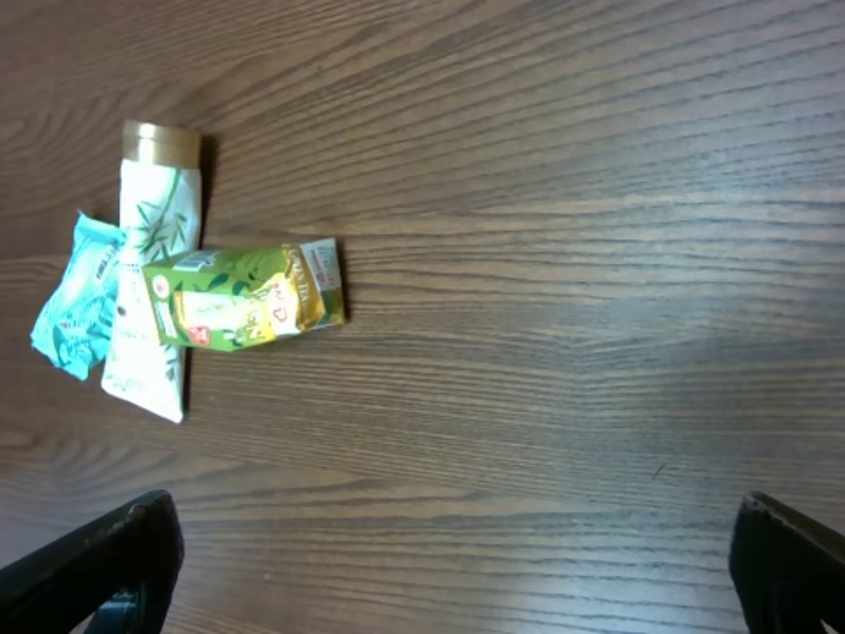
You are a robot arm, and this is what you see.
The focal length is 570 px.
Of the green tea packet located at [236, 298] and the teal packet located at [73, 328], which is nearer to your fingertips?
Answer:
The green tea packet.
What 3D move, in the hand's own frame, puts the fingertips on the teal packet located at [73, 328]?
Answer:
29.3 cm left, 11.9 cm down, 31.7 cm forward.
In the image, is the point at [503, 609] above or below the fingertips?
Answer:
Below.
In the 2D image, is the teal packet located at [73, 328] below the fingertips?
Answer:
No.
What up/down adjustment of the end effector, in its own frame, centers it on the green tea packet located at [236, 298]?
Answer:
6.2 cm down.
